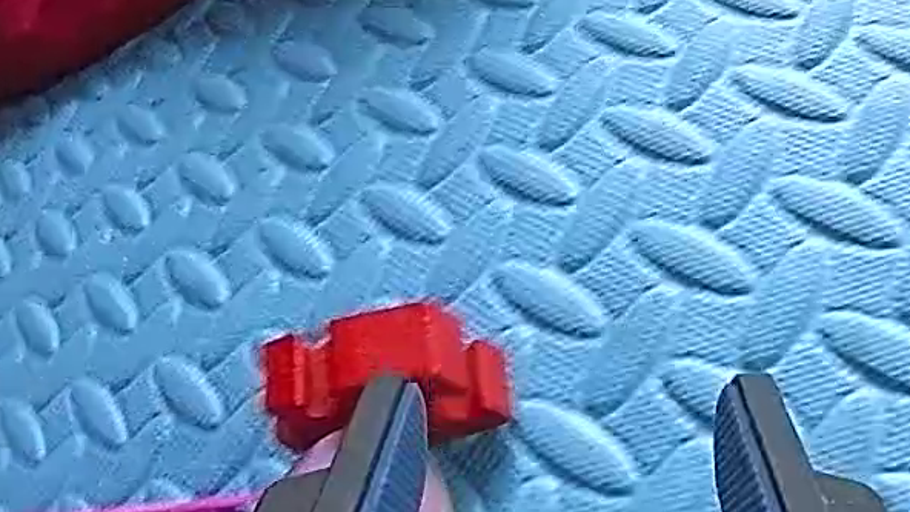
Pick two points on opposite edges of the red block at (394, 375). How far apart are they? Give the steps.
Physical size ≈ 4.7 cm
Endpoints: (263, 392), (504, 362)
Apparent size = sqrt((504 - 263)^2 + (392 - 362)^2) = 243 px
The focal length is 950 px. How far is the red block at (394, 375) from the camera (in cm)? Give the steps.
Distance from the camera = focal length * physical size / apparent size = 950 * 4.7 / 243 = 18.4 cm
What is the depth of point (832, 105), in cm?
20.9
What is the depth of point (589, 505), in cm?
17.0
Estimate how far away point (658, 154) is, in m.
0.216
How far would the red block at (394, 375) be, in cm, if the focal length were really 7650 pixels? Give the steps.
Distance from the camera = focal length * physical size / apparent size = 7650 * 4.7 / 243 = 148.0 cm
